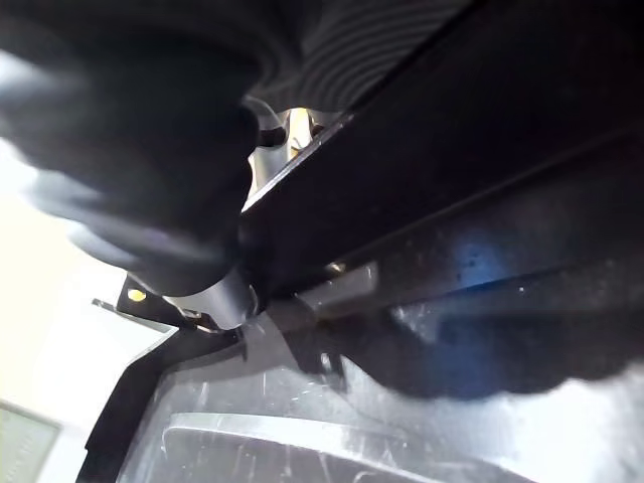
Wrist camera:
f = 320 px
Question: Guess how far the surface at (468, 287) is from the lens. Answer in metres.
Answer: 0.083 metres.

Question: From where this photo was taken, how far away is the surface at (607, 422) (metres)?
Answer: 0.062 metres.

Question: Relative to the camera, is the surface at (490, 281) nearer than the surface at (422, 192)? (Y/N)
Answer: Y.

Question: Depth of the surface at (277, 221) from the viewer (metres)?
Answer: 0.123 metres.

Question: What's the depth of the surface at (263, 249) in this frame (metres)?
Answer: 0.135 metres.

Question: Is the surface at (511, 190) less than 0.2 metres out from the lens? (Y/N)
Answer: Y.

